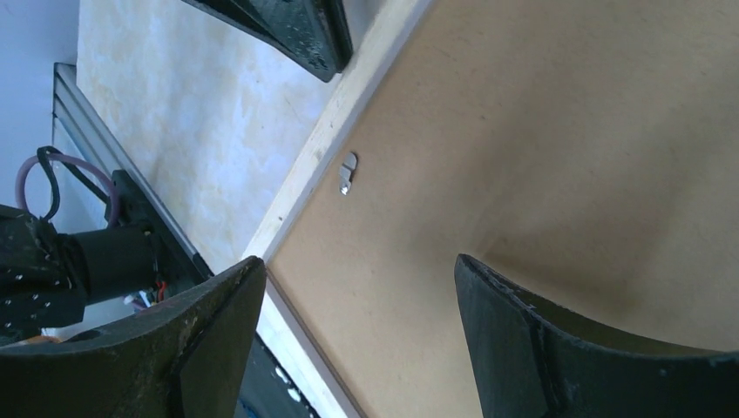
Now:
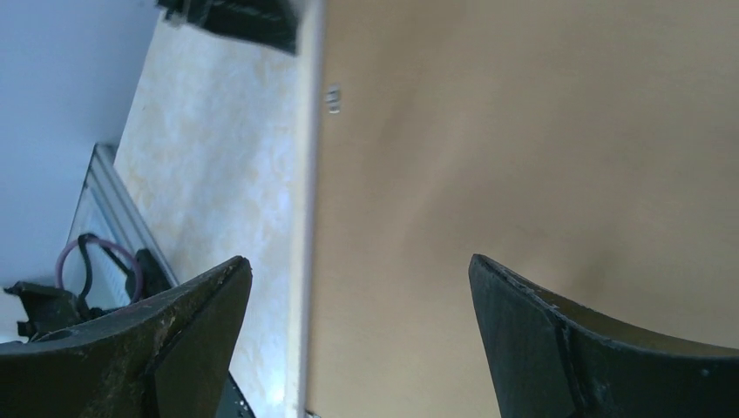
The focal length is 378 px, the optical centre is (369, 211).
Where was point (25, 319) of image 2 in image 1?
out of view
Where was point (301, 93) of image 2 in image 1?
out of view
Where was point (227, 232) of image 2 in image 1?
[202, 122]
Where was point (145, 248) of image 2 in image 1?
[122, 169]
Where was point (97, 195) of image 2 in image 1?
[66, 123]
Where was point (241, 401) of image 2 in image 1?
hidden
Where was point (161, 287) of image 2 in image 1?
[142, 209]
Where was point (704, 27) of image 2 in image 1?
out of view
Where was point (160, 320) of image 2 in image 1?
on the gripper
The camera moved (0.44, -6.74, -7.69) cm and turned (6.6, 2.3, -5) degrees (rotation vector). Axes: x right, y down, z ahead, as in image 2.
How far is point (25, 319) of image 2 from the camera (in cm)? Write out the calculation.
Same point in image 1: out of view, so can't triangulate
Depth by eye ~ 29.5 cm
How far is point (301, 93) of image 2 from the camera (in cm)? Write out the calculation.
Same point in image 1: out of view, so can't triangulate
Depth by eye ~ 30.6 cm
